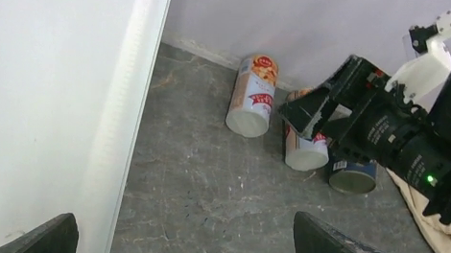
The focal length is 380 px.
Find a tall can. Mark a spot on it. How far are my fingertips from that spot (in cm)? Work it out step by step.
Where the fingertips would meet: pixel (183, 219), depth ≈ 14.9 cm
Tall can: pixel (248, 116), depth ≈ 56.4 cm
Ahead = object depth − fingertip depth = 56.4 − 14.9 = 41.5 cm
Right of the fingertips ≈ 9.1 cm
Down from the fingertips ≈ -10.1 cm
Straight-line distance = √(ahead² + right² + down²) = √(41.5² + 9.1² + (-10.1)²) = 43.7 cm
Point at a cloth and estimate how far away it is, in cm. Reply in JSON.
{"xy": [448, 242], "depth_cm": 66.7}
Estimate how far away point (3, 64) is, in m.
0.188
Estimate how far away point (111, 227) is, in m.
0.176
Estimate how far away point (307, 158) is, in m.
0.590
